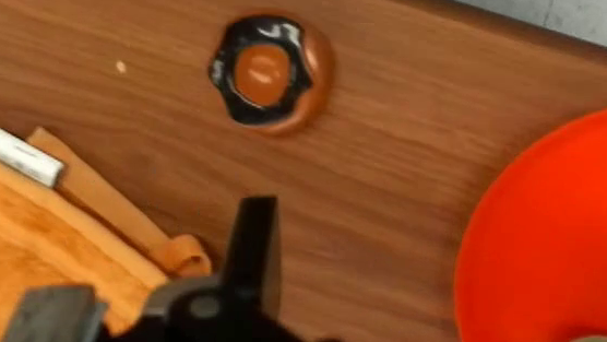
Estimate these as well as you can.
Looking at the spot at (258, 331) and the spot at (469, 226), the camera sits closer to the spot at (258, 331).
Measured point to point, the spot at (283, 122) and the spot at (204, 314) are 27.4 centimetres apart.
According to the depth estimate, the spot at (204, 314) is 11.4 centimetres from the camera.
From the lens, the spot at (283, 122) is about 38.4 centimetres away.
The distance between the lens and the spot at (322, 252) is 41.0 centimetres.
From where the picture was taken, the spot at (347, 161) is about 39.8 centimetres away.
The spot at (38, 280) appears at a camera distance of 43.4 centimetres.
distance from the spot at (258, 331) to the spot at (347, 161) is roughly 29.1 centimetres
